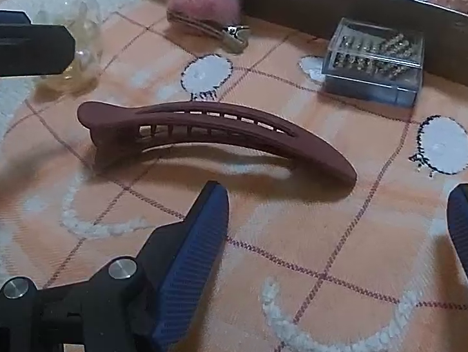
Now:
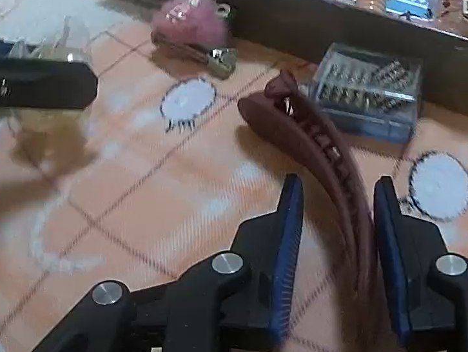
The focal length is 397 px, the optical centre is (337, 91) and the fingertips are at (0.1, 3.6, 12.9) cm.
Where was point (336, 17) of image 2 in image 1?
out of view
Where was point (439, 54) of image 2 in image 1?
[439, 28]
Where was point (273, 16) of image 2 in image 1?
out of view
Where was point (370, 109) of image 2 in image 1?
[379, 77]
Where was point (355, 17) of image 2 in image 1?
out of view
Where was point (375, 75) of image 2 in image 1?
[382, 47]
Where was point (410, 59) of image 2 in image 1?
[413, 33]
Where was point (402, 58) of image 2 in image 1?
[406, 31]
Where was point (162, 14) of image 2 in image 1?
out of view
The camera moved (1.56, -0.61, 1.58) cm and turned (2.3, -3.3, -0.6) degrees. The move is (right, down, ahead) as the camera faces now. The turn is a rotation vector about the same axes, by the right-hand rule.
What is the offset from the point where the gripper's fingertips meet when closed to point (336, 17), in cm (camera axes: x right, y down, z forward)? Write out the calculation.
Match in image 1: out of view, so can't triangulate
Depth ≈ 17.6 cm
Right of the camera = (x − centre x) × depth ÷ focal length = (336 − 337) × 17.6 ÷ 397 = 0.0 cm
Down from the camera = (y − centre y) × depth ÷ focal length = (17 − 91) × 17.6 ÷ 397 = -3.3 cm
Offset = (right, down, depth) − fingertips = (0.0, -3.3, 17.6) − (0.1, 3.6, 12.9) = (-0.1, -6.9, 4.7) cm
Between the fingers? no
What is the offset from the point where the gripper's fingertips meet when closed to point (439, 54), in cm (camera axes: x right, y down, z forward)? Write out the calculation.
Match in image 1: (439, 28)
Lens distortion: small
Without the rotation = (439, 28) rotated by (-2.3, 3.3, 0.6) degrees = (464, 45)
Shift in x = 464 − 439 = 25 px
Pixels from centre = 464 − 337 = 127 px
Depth = (focal length × move right − pixels from centre × move ahead) ÷ shift = (397 × 1.56 − 127 × 1.58) ÷ 25 = (619.32 − 200.66) ÷ 25 = 418.66 ÷ 25 = 16.7 cm
Right of the camera = (x − centre x) × depth ÷ focal length = (439 − 337) × 16.7 ÷ 397 = 4.3 cm
Down from the camera = (y − centre y) × depth ÷ focal length = (54 − 91) × 16.7 ÷ 397 = -1.6 cm
Offset = (right, down, depth) − fingertips = (4.3, -1.6, 16.7) − (0.1, 3.6, 12.9) = (4.2, -5.2, 3.8) cm
Between the fingers? no
